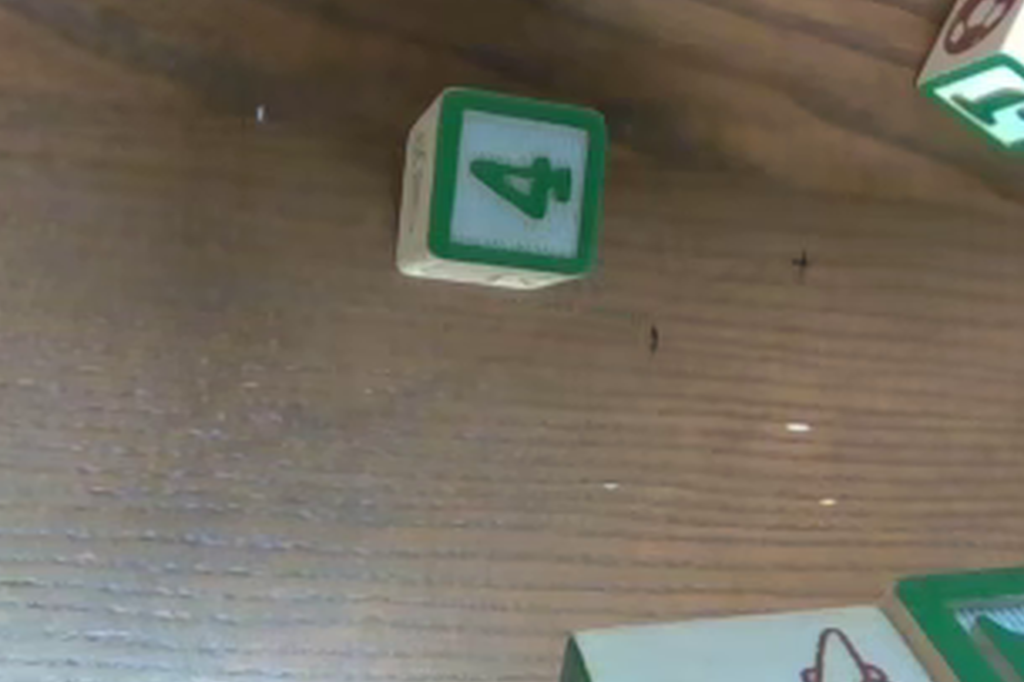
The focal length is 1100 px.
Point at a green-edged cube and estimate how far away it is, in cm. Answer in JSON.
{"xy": [508, 156], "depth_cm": 18.6}
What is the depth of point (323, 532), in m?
0.21
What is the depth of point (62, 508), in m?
0.20
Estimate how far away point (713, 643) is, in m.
0.09
